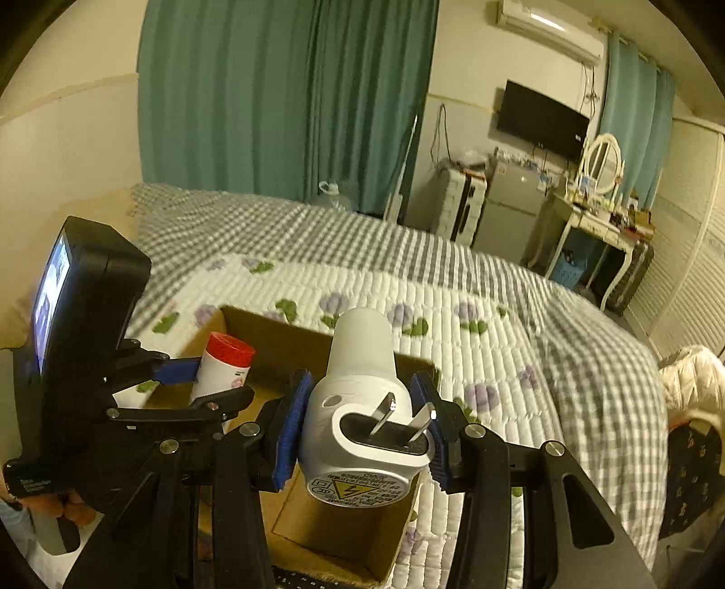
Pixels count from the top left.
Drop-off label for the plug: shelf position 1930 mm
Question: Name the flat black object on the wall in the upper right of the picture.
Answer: It is a flat-screen television.

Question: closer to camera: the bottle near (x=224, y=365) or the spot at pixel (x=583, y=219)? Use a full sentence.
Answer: From the camera's viewpoint, the closer of the bottle near (x=224, y=365) and the spot at pixel (x=583, y=219) is the bottle near (x=224, y=365).

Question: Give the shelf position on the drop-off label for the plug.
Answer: The shelf position on the label is 1930 mm.

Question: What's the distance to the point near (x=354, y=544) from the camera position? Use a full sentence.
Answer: Looking through the camera, the point near (x=354, y=544) is about 0.18 meters away.

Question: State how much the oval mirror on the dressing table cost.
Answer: I can't tell what the mirror cost from the photo.

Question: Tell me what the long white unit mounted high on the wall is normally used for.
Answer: It is an air conditioner, normally used to cool or heat the air in a room.

